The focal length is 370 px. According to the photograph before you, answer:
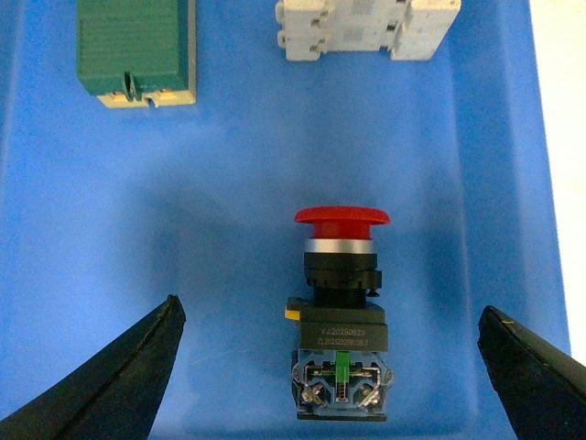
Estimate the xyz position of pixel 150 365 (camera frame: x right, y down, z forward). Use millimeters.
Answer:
(-32, 31, 82)

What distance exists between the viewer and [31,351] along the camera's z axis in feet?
0.534

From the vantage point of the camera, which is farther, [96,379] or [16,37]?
[16,37]

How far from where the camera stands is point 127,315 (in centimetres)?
16.5

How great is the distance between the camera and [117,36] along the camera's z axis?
153 mm

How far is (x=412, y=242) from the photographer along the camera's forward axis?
6.64 inches

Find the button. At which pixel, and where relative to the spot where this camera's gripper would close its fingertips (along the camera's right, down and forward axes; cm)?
(340,322), offset (0.8, 1.3, 2.7)

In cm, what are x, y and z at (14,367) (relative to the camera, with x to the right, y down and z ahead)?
(-12.4, 6.3, 16.1)

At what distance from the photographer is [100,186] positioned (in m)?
0.175

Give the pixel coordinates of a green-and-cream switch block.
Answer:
[136,51]

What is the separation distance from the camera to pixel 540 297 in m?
0.137

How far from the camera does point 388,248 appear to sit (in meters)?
0.169

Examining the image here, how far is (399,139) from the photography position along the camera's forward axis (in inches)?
6.98

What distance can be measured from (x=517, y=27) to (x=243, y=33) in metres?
0.125

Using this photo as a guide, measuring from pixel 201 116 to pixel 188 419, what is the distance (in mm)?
139

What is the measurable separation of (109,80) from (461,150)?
0.159 metres

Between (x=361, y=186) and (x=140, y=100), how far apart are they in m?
0.109

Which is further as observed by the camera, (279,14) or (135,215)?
(135,215)

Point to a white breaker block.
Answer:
[366,27]

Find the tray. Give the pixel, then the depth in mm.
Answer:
(228, 228), 170 mm

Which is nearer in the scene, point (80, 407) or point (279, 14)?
point (80, 407)
